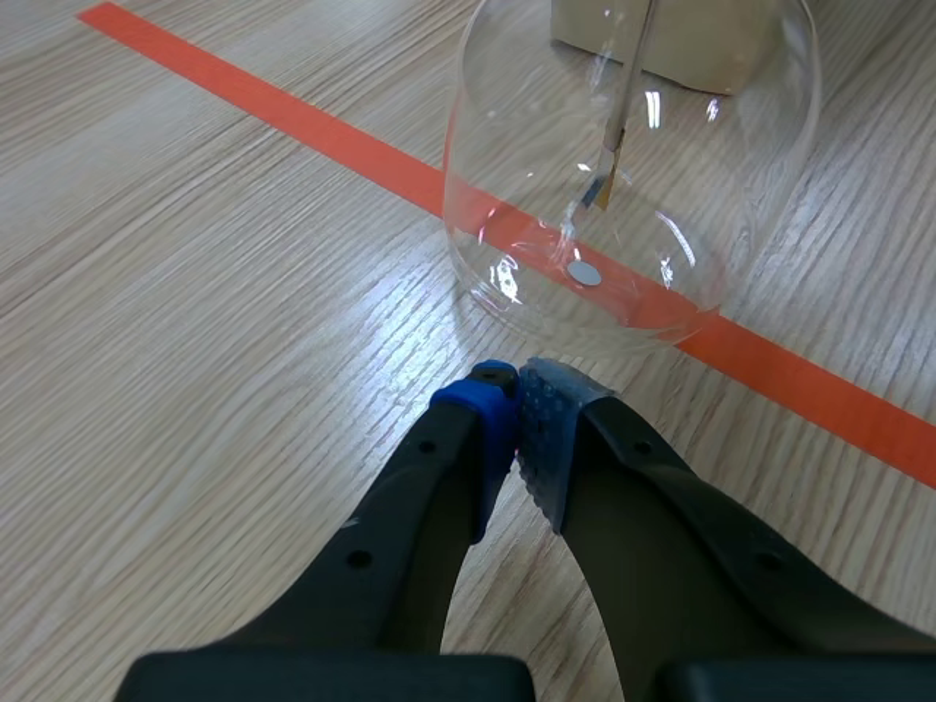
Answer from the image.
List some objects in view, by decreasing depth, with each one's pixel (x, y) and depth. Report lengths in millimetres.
- beige block: [707, 46]; 235 mm
- red tape strip: [898, 438]; 163 mm

